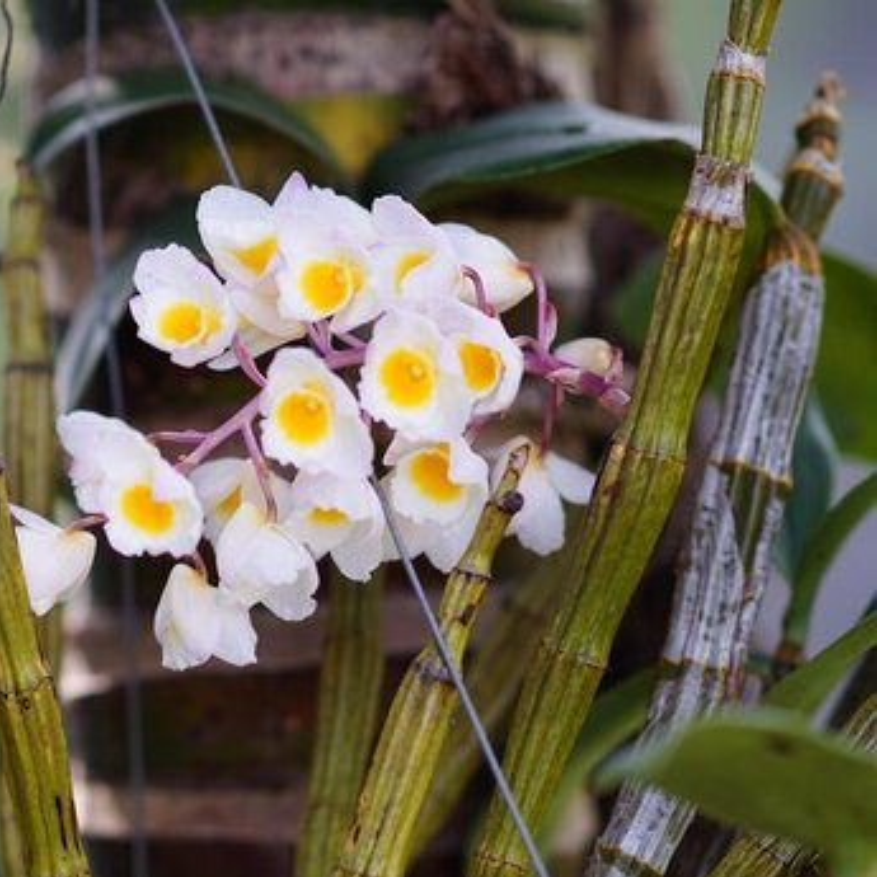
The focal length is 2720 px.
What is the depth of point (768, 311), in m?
0.892
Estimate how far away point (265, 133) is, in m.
1.100
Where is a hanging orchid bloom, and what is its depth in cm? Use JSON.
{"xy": [438, 496], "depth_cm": 79.5}
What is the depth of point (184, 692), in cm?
111.3
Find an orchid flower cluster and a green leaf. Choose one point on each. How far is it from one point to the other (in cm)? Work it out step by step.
Orchid flower cluster: pixel (316, 410), depth ≈ 77.7 cm
Green leaf: pixel (557, 163), depth ≈ 96.6 cm
Offset across the image ≈ 12.8 cm
Depth offset = 96.6 - 77.7 = 18.9 cm
Distance = sqrt(offset across the image^2 + depth offset^2) = sqrt(12.8^2 + 18.9^2) = 22.8 cm
